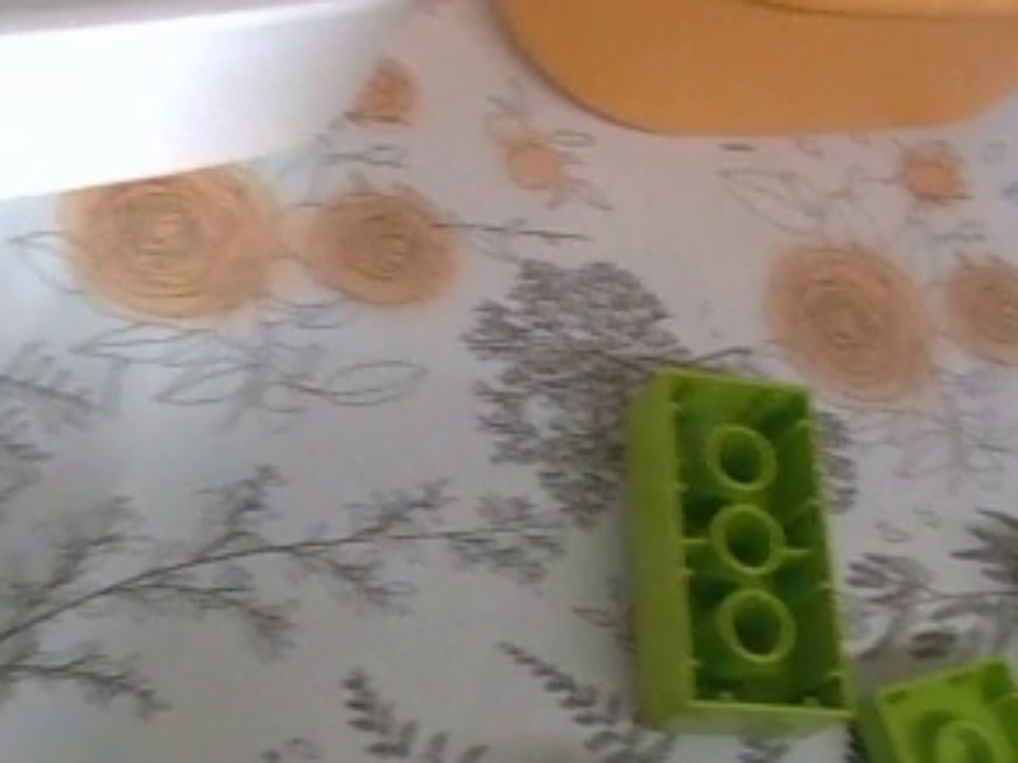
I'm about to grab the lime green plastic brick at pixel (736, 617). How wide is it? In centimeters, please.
3.5
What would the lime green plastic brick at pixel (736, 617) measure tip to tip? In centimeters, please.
6.6
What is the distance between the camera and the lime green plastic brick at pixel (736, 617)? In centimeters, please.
24.2
